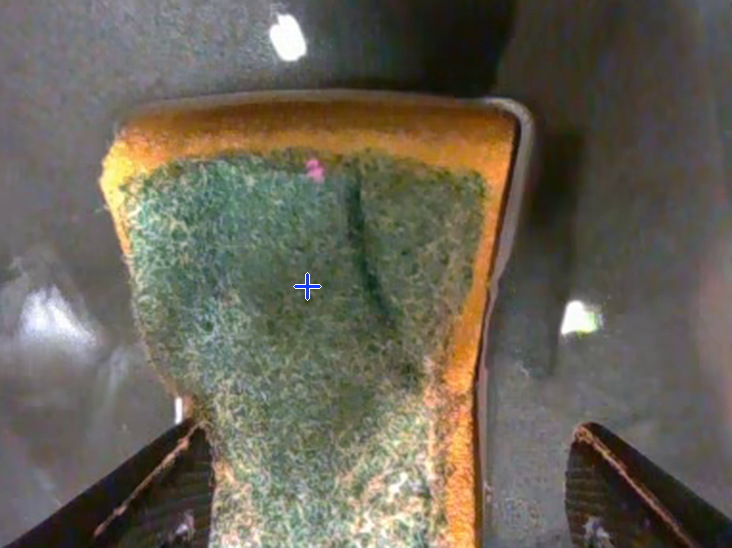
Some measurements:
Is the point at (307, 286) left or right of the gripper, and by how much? Estimate: 0.4 in to the left.
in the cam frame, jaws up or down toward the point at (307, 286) Should be up.
